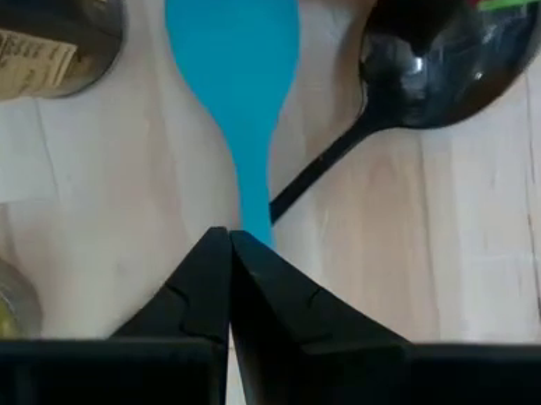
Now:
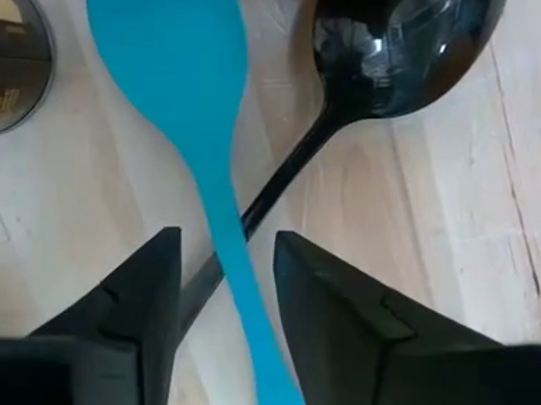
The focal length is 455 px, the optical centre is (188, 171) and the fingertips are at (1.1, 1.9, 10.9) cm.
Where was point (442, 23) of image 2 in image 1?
[482, 51]
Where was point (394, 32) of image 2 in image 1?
[435, 54]
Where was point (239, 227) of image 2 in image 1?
[267, 212]
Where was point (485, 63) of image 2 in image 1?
[518, 94]
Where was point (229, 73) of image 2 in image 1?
[280, 72]
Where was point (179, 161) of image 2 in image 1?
[223, 144]
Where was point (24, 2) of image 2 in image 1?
out of view
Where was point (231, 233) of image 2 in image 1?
[259, 217]
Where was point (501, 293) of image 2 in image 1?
[503, 313]
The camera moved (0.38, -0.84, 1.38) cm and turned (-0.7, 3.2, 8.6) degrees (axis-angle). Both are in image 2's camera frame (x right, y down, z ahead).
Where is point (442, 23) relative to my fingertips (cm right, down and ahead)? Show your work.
Same point in image 1: (482, 51)
Lens distortion: small, but the point shifts too little to triangulate reliably
Estimated depth ≈ 10.4 cm
Right of the camera = (x − centre x) × depth ÷ focal length = (442 − 188) × 10.4 ÷ 455 = 5.8 cm
Down from the camera = (y − centre y) × depth ÷ focal length = (23 − 171) × 10.4 ÷ 455 = -3.4 cm
Offset = (right, down, depth) − fingertips = (5.8, -3.4, 10.4) − (1.1, 1.9, 10.9) = (4.7, -5.3, -0.5) cm
Is that point where the fingertips would close? no
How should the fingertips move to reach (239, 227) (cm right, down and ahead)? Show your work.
Same point in image 1: (267, 212)
Lens distortion: small
Corrected for the turn = (267, 212) rotated by (0.7, -3.2, -8.6) degrees = (246, 196)
Disparity in y = 196 − 227 = -31 px
Pixels from centre = 196 − 171 = 25 px
Depth = (focal length × move down − pixels from centre × move ahead) ÷ disparity = (455 × (-0.84) − 25 × 1.38) ÷ (-31) = (-382.2 − 34.5) ÷ (-31) = -416.7 ÷ (-31) = 13.4 cm
Right of the camera = (x − centre x) × depth ÷ focal length = (239 − 188) × 13.4 ÷ 455 = 1.5 cm
Down from the camera = (y − centre y) × depth ÷ focal length = (227 − 171) × 13.4 ÷ 455 = 1.6 cm
Offset = (right, down, depth) − fingertips = (1.5, 1.6, 13.4) − (1.1, 1.9, 10.9) = (0.4, -0.3, 2.5) cm
Is that point where the fingertips would close? no
